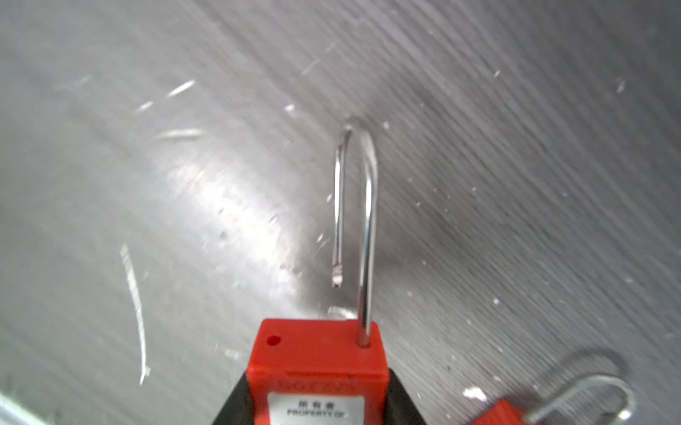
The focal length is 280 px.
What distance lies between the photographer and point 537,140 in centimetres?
10.8

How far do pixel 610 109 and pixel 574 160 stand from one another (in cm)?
1.8

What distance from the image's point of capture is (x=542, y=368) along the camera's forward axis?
136mm

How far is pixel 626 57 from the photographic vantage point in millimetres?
101

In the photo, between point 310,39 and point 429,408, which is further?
point 429,408

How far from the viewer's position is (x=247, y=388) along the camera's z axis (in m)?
0.077

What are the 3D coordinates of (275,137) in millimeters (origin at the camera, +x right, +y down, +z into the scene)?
(-26, -27, 109)

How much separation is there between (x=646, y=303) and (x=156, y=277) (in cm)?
21.4

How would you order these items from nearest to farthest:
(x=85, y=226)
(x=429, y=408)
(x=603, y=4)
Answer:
(x=603, y=4) → (x=85, y=226) → (x=429, y=408)

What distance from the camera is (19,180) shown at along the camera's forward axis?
0.383ft

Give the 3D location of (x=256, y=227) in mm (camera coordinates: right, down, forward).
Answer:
(-37, 6, 120)

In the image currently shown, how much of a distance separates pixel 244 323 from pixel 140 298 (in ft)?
0.175

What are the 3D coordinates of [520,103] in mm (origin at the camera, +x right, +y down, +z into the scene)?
(62, -36, 105)

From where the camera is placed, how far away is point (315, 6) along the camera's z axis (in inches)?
3.83

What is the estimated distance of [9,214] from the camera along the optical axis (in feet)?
0.399

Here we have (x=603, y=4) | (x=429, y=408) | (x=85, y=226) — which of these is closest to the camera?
(x=603, y=4)

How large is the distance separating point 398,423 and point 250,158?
9.6 cm

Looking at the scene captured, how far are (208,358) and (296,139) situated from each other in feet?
0.381

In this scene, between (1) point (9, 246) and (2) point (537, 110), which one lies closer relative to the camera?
(2) point (537, 110)

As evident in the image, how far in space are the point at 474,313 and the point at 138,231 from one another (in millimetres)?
156

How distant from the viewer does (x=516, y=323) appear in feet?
0.427

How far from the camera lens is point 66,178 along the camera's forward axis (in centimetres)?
11.6
